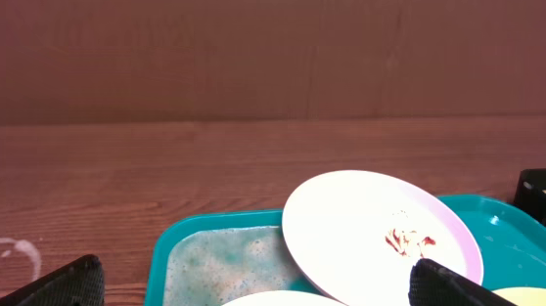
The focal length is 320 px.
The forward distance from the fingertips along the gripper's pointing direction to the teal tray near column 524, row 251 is 18.4 cm.
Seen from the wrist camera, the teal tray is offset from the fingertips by 28.0 cm to the right.
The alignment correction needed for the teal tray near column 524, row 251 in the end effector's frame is 28.0 cm to the right and 15.9 cm down.
